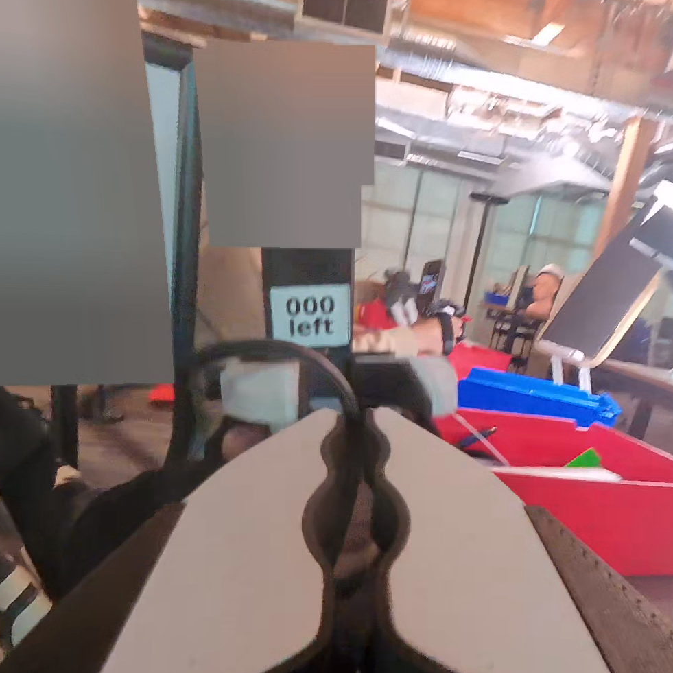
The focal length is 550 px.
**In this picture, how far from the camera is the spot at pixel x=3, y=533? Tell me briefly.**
Looks like 31.3 centimeters.

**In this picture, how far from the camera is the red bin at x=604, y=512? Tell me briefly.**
Looks like 45.3 centimeters.

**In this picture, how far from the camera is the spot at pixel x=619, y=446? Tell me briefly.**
Looks like 63.3 centimeters.

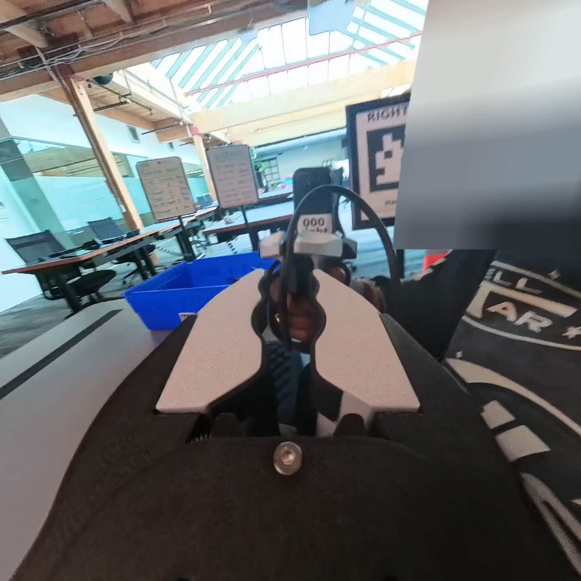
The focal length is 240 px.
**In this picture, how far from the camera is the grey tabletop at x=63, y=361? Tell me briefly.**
Looks like 51.5 centimeters.

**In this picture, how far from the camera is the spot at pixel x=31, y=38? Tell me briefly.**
Looks like 302.8 centimeters.

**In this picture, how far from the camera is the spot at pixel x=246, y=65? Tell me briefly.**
Looks like 497.6 centimeters.

